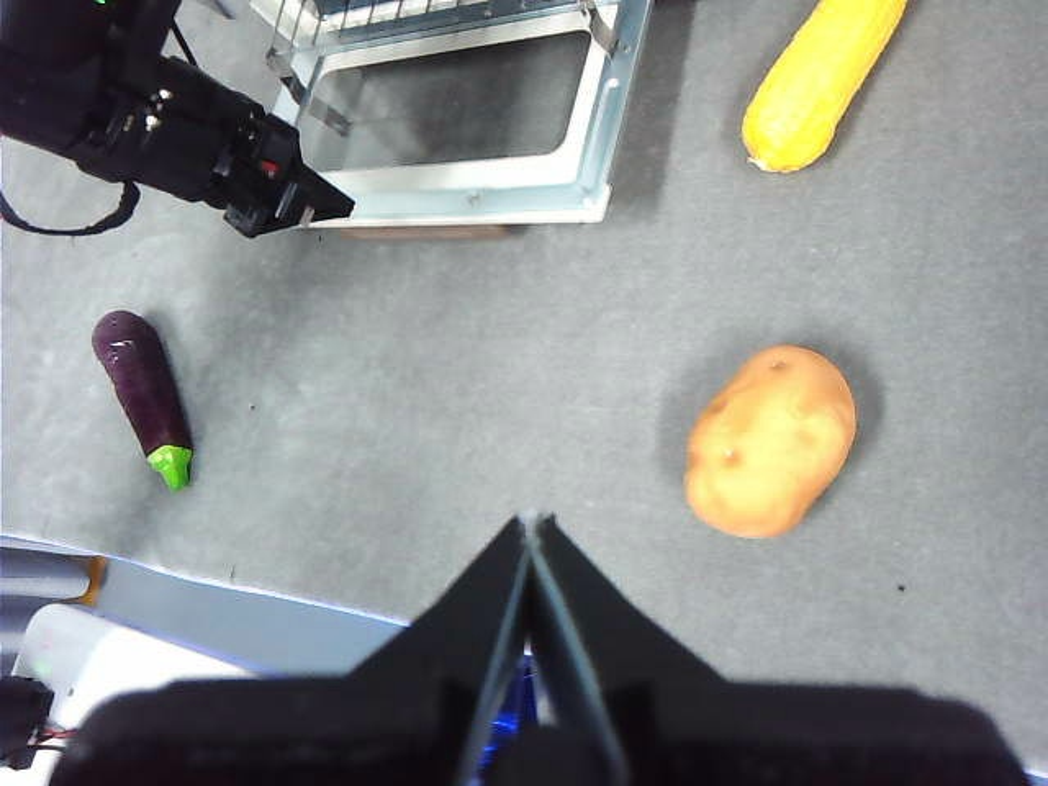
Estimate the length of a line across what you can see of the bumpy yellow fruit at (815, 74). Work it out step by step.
True size ≈ 4.2 cm
Edge pixels: (781, 55), (852, 95)
Apparent size = sqrt((852 - 781)^2 + (95 - 55)^2) = 81 px
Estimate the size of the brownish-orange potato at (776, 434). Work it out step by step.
True size ≈ 9.2 cm
Edge pixels: (706, 522), (833, 365)
Apparent size = sqrt((833 - 706)^2 + (522 - 365)^2) = 202 px
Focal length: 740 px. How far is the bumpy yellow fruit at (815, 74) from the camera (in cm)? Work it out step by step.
Distance = focal length * true size / apparent size = 740 * 4.2 / 81 = 38.4 cm
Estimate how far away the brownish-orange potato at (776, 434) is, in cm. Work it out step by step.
Distance = focal length * true size / apparent size = 740 * 9.2 / 202 = 33.7 cm
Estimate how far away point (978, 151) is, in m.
0.367
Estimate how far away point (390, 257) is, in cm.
52.4
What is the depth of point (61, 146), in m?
0.333
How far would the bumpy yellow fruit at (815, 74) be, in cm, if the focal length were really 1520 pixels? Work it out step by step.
Distance = focal length * true size / apparent size = 1520 * 4.2 / 81 = 78.8 cm
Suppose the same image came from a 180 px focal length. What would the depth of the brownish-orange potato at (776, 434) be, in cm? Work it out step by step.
Distance = focal length * true size / apparent size = 180 * 9.2 / 202 = 8.2 cm
